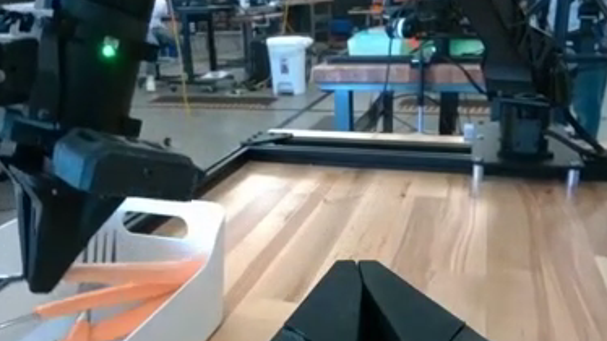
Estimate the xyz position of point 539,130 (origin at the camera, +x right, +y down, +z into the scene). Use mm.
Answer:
(283, -47, 627)

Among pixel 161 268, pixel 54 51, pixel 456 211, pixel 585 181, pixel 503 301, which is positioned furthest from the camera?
pixel 585 181

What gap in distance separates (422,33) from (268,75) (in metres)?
3.564

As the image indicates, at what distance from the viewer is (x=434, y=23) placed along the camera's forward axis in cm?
174.9

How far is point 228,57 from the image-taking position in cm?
523.9

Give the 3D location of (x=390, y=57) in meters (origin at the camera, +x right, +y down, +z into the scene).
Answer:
(0.290, -0.373, 1.764)

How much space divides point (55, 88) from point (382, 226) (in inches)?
13.64

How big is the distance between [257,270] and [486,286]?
0.187 meters

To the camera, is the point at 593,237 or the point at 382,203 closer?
the point at 593,237

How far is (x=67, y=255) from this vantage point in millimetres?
289

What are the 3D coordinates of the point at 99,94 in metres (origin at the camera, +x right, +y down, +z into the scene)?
(-0.102, -0.038, 0.267)

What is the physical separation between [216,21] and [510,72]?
15.435ft

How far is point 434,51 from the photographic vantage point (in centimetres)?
176.0

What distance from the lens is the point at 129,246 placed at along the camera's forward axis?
39.6 cm

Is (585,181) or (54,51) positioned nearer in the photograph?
(54,51)

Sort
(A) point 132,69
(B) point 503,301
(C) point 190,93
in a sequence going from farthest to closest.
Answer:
1. (C) point 190,93
2. (B) point 503,301
3. (A) point 132,69

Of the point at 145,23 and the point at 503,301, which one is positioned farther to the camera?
the point at 503,301

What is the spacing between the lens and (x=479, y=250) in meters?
0.462

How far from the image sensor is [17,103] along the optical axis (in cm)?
24.9

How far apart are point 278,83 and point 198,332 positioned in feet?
16.023

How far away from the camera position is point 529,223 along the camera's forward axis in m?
0.511

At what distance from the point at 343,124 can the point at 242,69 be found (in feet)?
11.697

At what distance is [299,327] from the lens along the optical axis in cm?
7.3
